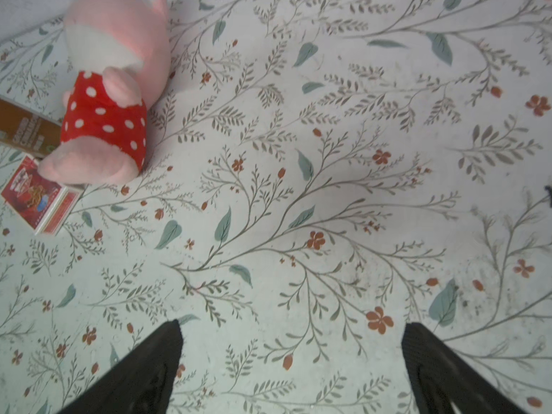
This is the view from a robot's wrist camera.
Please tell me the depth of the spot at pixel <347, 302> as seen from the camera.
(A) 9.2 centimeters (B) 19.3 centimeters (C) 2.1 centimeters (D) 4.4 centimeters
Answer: B
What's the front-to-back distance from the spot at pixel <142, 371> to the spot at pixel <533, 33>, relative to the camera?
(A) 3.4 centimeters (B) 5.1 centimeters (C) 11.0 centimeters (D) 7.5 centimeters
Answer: C
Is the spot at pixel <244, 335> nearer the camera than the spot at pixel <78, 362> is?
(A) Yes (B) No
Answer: A
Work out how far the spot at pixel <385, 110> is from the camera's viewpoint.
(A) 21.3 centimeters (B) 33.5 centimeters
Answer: A
